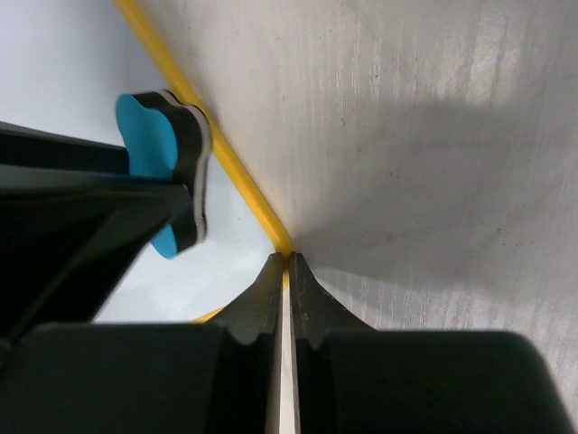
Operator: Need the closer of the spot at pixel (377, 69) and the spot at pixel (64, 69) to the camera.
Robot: The spot at pixel (377, 69)
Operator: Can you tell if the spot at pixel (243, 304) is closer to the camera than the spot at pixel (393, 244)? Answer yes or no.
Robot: Yes
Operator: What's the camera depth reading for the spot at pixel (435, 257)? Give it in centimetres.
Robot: ~11.6 centimeters
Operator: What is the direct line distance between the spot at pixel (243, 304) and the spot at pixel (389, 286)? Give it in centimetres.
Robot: ~6.2 centimeters
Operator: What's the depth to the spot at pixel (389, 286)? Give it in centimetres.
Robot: ~13.0 centimeters
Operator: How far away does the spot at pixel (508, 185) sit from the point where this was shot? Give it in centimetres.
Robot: ~9.6 centimeters
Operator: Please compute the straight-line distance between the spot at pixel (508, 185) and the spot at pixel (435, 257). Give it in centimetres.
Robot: ~3.2 centimeters
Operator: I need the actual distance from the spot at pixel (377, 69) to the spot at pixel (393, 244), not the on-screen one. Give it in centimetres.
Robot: ~5.7 centimeters
